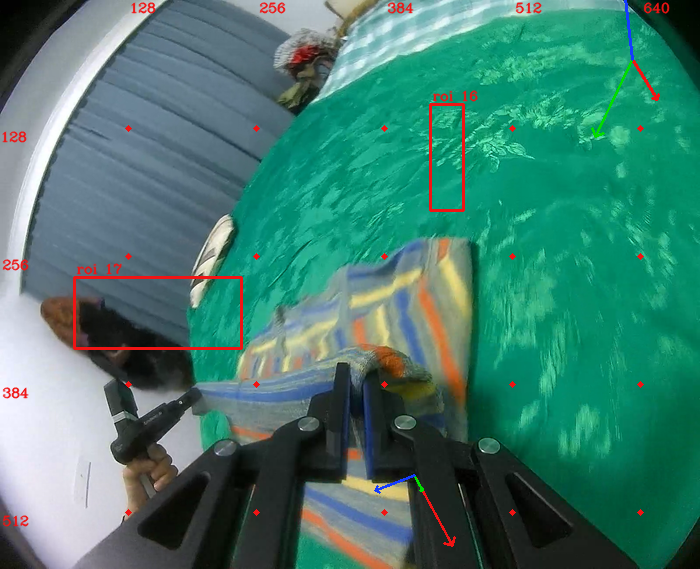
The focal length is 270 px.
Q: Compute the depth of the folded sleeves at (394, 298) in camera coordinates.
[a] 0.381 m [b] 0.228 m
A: [b]
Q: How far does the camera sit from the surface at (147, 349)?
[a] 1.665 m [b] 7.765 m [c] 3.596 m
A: [a]
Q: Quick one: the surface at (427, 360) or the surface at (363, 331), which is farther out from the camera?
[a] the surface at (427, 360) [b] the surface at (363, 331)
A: [b]
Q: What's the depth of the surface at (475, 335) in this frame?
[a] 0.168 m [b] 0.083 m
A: [a]
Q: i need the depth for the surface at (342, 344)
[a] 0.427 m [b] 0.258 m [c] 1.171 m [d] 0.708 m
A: [b]
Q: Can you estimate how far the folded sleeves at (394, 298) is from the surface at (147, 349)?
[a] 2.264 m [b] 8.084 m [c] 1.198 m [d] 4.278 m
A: [a]
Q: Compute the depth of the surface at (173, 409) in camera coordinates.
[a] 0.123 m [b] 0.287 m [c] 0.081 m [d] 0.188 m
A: [b]
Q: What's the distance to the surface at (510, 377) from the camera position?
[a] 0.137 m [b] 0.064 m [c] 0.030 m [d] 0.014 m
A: [a]
